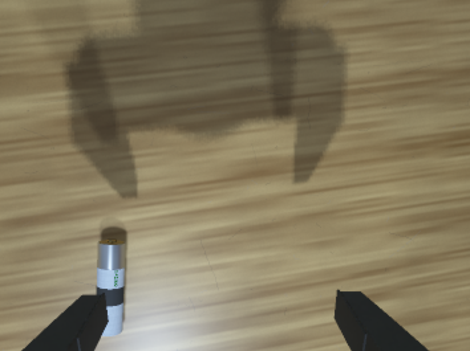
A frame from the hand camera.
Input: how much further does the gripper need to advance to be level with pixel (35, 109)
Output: 0.084 meters or so.
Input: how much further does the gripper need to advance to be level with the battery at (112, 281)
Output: 0.057 meters or so.
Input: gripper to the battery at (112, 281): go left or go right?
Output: Left for the battery at (112, 281).
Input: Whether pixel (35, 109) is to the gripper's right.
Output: no
